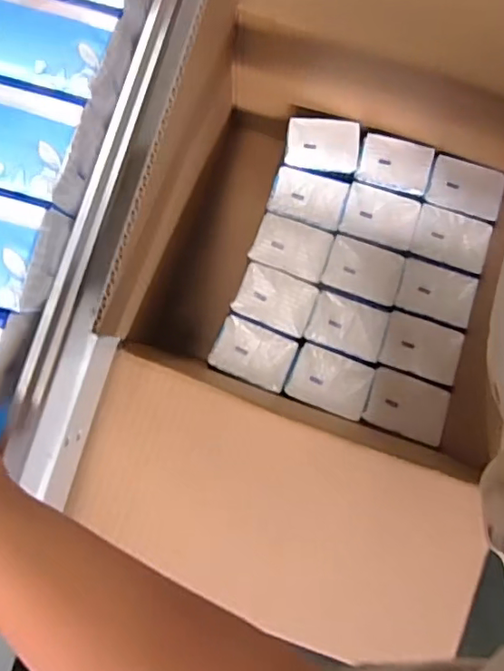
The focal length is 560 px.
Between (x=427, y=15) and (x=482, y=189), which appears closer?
(x=427, y=15)

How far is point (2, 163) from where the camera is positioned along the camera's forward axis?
11.28 inches

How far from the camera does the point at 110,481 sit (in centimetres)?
45.7

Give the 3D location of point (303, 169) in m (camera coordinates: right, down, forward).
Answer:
(0.062, -0.203, 0.649)

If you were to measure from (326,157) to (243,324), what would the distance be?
0.23m

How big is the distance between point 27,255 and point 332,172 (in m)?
0.45

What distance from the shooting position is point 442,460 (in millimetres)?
630

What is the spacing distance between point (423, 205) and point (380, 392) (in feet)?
0.74

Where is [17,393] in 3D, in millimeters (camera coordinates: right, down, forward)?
(-136, 30, 333)

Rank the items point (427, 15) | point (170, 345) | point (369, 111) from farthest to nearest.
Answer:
point (170, 345), point (369, 111), point (427, 15)

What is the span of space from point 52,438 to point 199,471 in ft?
0.42

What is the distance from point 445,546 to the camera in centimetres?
45.9

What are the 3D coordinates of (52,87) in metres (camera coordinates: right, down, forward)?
(-0.114, -0.142, 0.296)

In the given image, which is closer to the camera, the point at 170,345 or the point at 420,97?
the point at 420,97

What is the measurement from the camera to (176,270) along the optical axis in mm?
777

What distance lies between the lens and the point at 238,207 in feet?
2.58

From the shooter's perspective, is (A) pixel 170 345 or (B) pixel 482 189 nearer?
(B) pixel 482 189

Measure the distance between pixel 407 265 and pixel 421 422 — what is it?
174 millimetres

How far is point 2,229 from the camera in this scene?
0.29 metres

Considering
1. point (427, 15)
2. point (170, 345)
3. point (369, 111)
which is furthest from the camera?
point (170, 345)

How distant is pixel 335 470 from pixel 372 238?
286 millimetres

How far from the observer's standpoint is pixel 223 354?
635 mm

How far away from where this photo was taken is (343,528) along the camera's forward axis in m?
0.47
